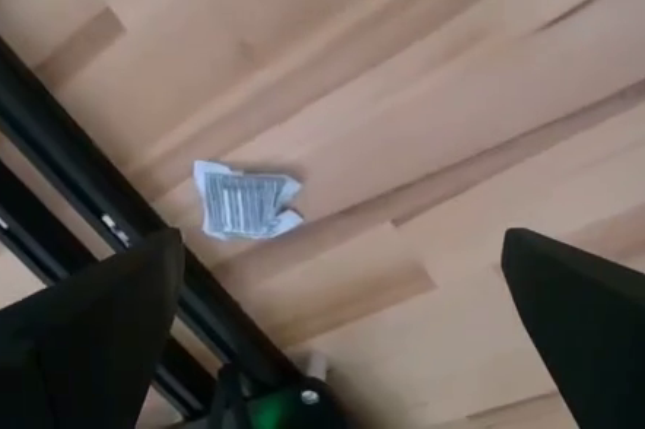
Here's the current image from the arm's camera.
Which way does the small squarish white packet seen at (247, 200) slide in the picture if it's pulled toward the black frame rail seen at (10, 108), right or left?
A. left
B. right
A
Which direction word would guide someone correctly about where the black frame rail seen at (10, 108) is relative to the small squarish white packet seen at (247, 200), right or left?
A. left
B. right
A
